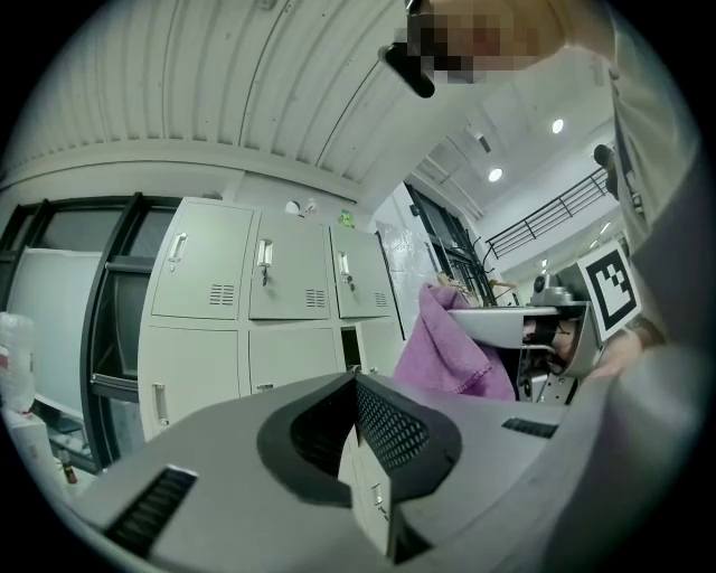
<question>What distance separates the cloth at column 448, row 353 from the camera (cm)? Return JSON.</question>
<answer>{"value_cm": 12.2}</answer>
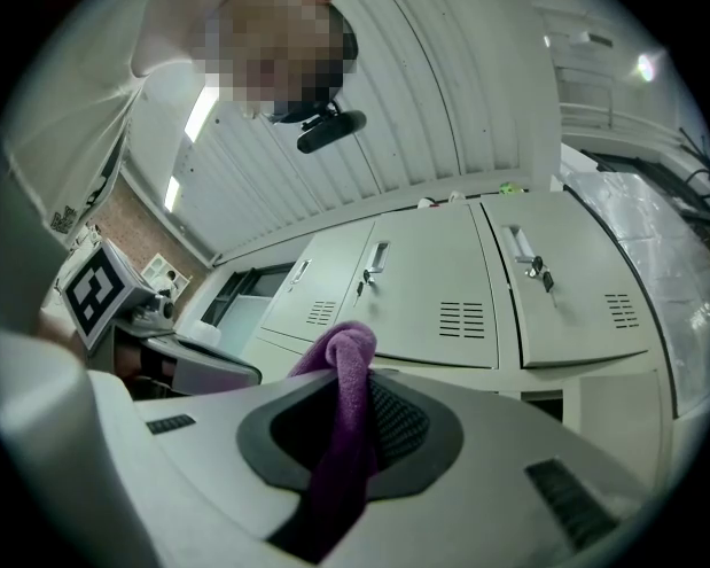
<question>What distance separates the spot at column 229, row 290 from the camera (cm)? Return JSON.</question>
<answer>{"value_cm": 301.1}</answer>
